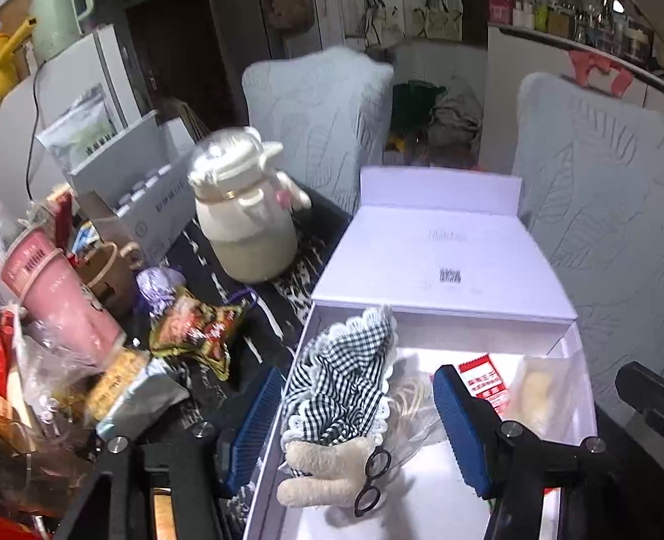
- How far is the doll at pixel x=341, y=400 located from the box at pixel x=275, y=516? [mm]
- Approximately 105 mm.
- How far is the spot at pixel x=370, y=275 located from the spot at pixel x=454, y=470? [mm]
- Approximately 175 mm.
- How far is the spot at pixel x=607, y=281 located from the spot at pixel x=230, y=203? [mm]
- Approximately 487 mm.
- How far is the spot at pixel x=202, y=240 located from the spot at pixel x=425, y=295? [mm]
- Approximately 341 mm.
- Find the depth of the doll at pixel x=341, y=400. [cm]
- Approximately 17.2 cm.
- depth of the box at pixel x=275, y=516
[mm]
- Approximately 162 mm.
